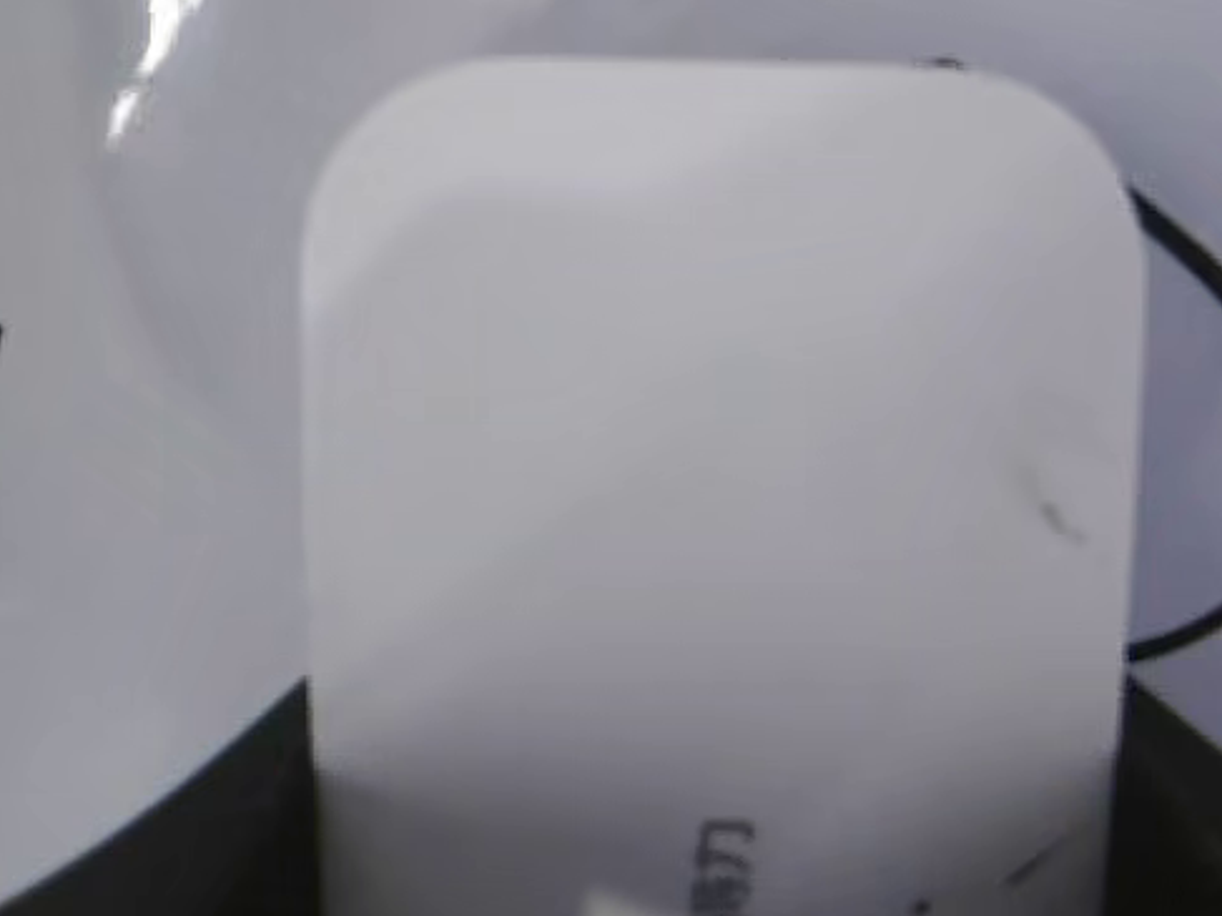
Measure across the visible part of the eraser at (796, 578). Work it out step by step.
True size ≈ 5.9 cm
Edge pixels: (312, 578), (1127, 578)
Size in the image = 1127 - 312 = 815 px
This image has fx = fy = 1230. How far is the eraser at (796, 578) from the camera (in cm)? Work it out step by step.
Depth = focal length * true size / size in the image = 1230 * 5.9 / 815 = 8.9 cm
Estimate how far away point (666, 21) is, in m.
0.119
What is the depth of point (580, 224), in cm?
8.5
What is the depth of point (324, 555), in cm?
8.9
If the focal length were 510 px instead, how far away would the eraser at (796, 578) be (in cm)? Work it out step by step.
Depth = focal length * true size / size in the image = 510 * 5.9 / 815 = 3.7 cm
